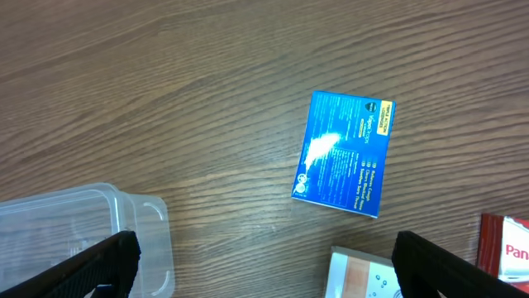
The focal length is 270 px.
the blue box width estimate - 3.1 in.
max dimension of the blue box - 4.4 in.
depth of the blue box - 10.3 in.
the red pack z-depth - 8.8 in.
